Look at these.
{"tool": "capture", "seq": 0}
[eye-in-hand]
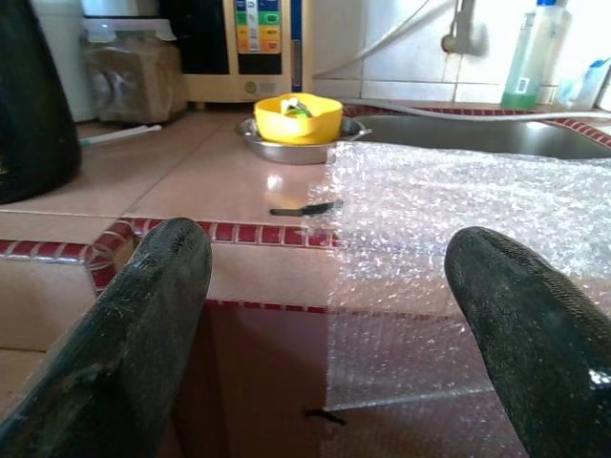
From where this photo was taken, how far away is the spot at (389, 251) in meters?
~0.298 meters
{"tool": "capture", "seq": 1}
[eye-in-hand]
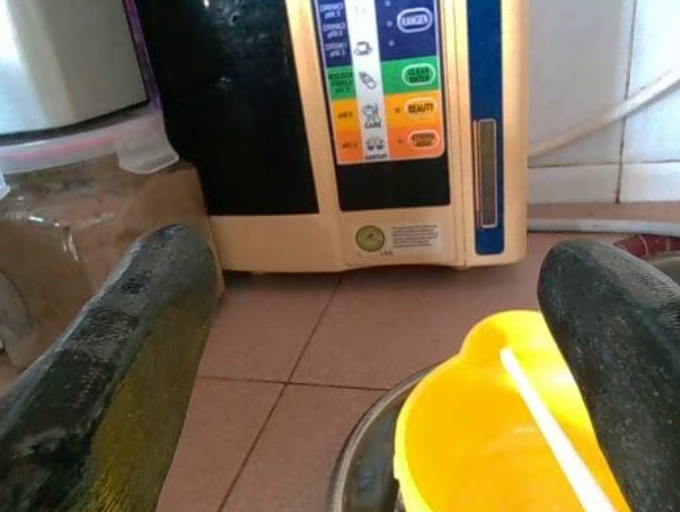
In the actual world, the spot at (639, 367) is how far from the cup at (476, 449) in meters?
~0.148 meters
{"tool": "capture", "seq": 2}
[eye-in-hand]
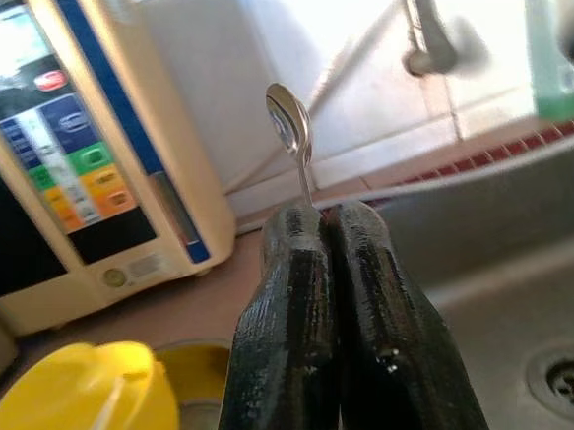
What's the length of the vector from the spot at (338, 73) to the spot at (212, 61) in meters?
~0.145 meters
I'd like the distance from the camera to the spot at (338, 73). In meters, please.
~0.459 meters
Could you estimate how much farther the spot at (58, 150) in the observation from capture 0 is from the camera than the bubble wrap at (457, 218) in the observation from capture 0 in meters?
~0.072 meters
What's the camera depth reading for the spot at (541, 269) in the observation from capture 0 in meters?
~0.075 meters
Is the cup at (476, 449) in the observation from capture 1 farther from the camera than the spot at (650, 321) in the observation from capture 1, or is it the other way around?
the cup at (476, 449) in the observation from capture 1
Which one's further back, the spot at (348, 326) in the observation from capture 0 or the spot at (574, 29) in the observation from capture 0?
the spot at (574, 29) in the observation from capture 0
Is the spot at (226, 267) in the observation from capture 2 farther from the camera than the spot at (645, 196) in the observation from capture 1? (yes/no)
no
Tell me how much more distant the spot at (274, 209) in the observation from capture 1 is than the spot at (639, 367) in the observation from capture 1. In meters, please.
~0.286 meters
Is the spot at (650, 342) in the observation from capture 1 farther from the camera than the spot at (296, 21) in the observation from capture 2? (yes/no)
no
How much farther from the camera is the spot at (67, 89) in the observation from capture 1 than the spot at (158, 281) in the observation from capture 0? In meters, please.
0.208 meters
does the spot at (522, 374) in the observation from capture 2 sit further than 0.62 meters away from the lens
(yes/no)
no
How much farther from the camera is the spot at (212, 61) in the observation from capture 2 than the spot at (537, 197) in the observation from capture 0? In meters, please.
0.127 meters
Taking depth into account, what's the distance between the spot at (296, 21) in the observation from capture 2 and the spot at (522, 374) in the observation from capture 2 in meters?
~0.426 meters
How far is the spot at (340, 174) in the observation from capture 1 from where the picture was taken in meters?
~0.337 meters
